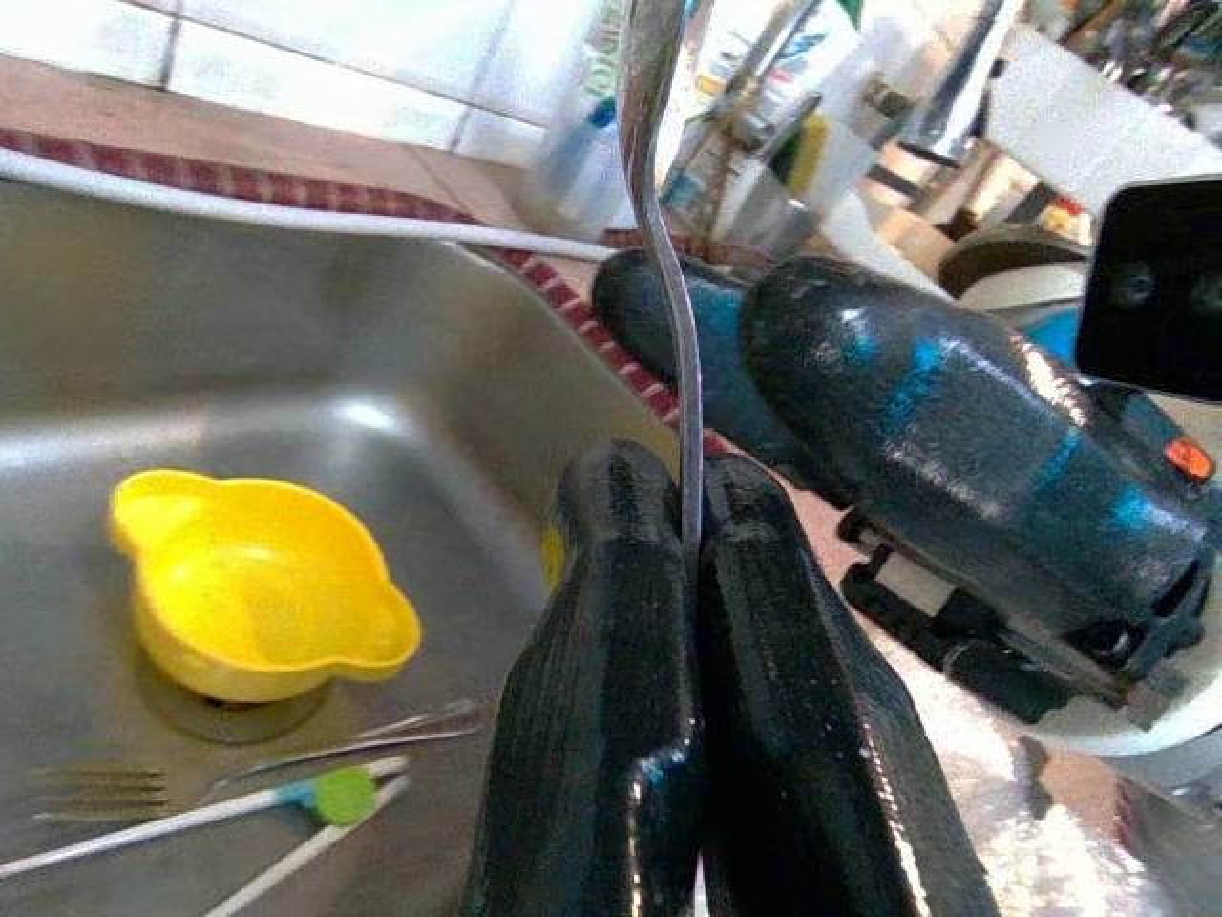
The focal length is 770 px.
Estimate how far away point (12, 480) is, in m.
0.358
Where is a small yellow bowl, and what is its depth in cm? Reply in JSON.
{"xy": [258, 602], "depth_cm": 36.9}
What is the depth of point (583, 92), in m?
0.478
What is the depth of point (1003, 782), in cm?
30.8
